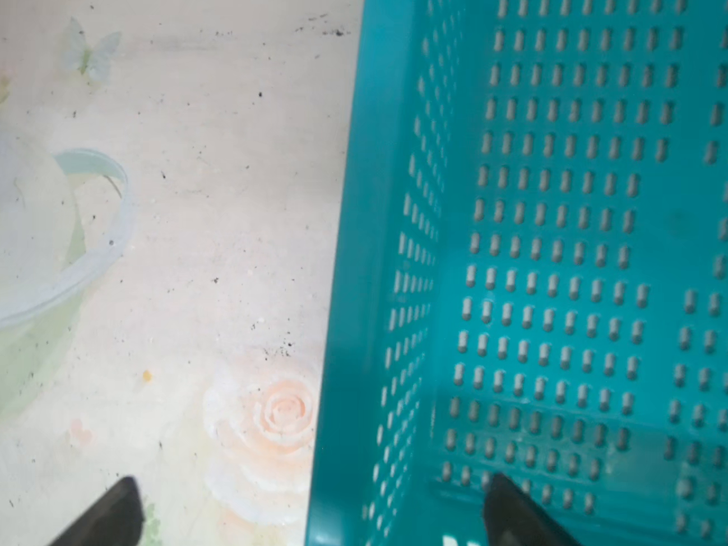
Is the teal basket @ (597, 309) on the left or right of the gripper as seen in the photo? right
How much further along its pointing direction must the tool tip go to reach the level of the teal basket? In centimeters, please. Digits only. 8.8
